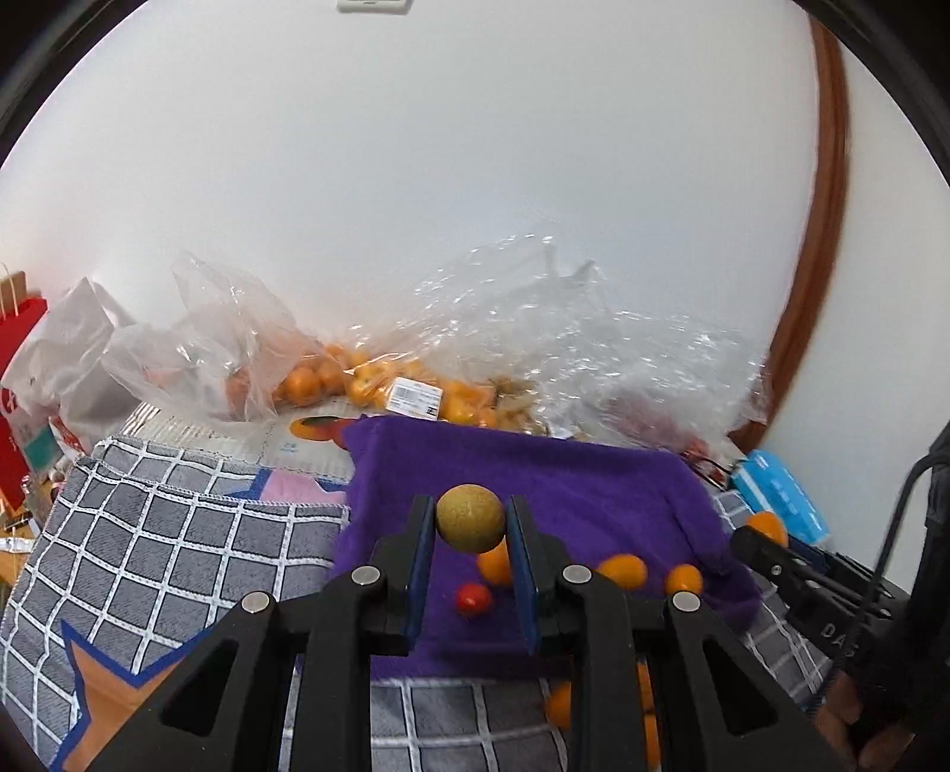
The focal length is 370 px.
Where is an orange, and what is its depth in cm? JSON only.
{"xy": [624, 569], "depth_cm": 23.2}
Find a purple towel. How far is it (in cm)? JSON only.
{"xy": [605, 499], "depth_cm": 33.3}
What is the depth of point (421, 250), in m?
0.391
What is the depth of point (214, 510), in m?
0.221
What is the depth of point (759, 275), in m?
0.444
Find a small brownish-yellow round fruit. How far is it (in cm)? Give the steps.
Location: (469, 515)
Opposite edges: (470, 484), (470, 553)
Apparent span = 553 − 484 = 69 px
Actual span ≈ 2.2 cm
Distance from the camera = focal length × actual span / apparent span = 370 × 2.2 / 69 = 11.8 cm
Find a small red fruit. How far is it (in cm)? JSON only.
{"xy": [473, 598], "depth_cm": 20.0}
